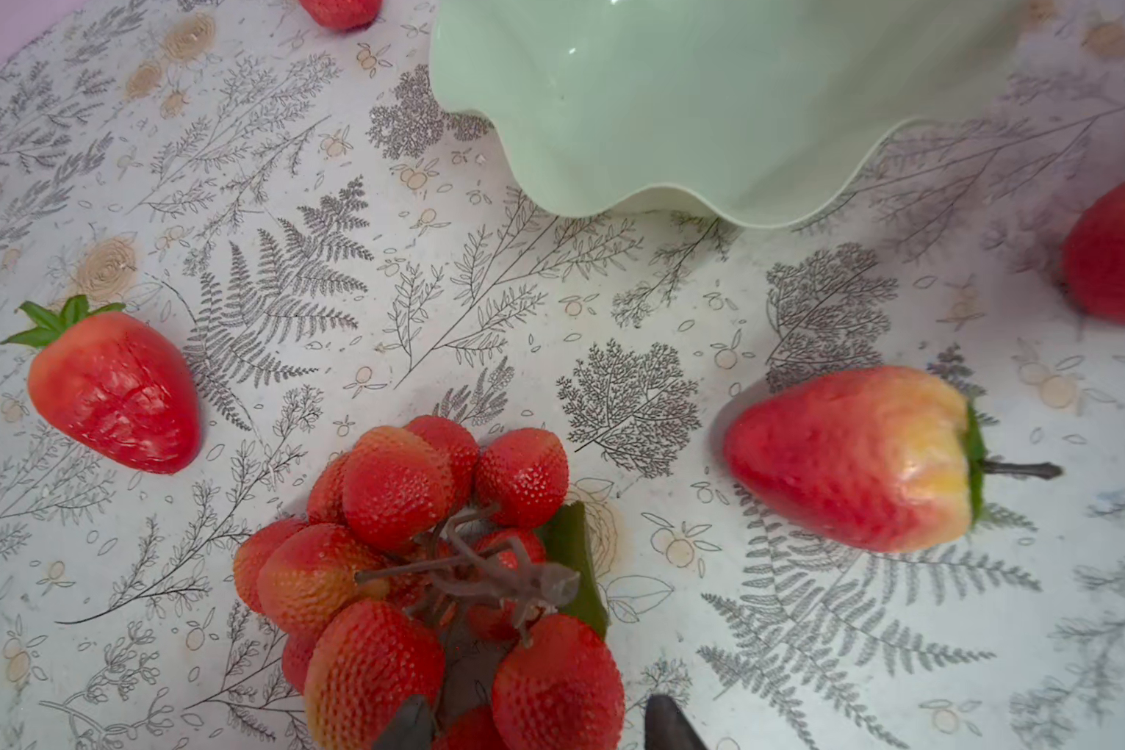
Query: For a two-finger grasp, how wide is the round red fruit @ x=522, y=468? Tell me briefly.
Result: I'd put it at 35 mm.
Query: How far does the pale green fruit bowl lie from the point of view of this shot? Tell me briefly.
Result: Close to 248 mm.
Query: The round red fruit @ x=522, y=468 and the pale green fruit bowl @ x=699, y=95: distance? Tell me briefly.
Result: 203 mm
